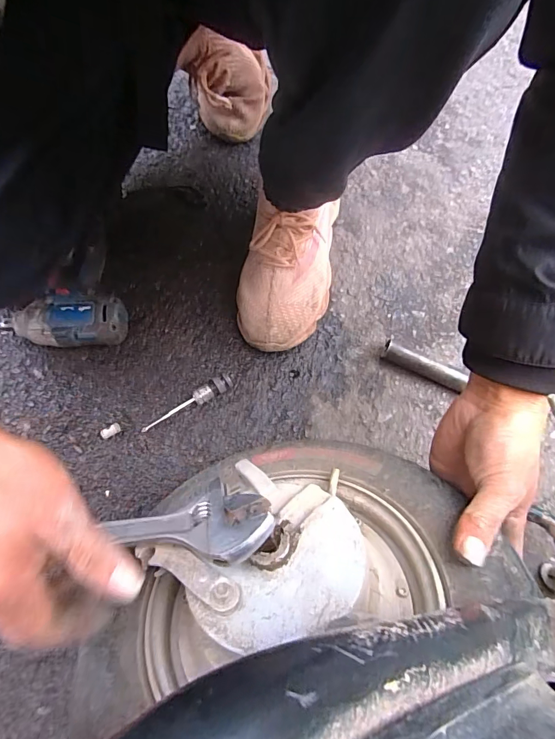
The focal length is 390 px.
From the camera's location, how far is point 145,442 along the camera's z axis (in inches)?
18.56

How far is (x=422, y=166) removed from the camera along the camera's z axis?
62.9 centimetres

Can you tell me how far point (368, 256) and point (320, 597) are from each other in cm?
46.0

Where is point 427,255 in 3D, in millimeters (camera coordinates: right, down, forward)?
(213, -164, 591)

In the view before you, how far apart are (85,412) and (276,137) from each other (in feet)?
1.225

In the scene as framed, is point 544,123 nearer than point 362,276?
Yes

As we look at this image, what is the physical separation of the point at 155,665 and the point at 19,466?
177 millimetres

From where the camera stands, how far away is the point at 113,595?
225 mm

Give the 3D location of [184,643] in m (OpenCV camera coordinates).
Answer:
(-0.073, 0.211, 0.296)

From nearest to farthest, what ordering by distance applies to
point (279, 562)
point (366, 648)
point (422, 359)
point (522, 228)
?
point (366, 648)
point (279, 562)
point (522, 228)
point (422, 359)

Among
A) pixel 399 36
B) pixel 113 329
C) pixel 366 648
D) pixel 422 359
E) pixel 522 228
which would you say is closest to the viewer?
pixel 366 648

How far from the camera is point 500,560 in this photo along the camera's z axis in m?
0.286

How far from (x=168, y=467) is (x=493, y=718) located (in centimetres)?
38.9

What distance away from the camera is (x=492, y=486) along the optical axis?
0.300 metres

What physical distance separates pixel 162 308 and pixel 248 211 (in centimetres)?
19.6

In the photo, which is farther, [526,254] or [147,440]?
[147,440]

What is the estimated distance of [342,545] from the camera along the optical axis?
277 millimetres

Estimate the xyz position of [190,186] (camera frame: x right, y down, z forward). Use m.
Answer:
(-0.132, -0.271, 0.575)

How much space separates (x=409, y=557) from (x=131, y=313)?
1.378 feet

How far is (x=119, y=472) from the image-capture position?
0.457m

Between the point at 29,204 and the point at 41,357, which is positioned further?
the point at 41,357

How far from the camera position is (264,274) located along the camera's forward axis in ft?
1.585

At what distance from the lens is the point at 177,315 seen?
520 millimetres
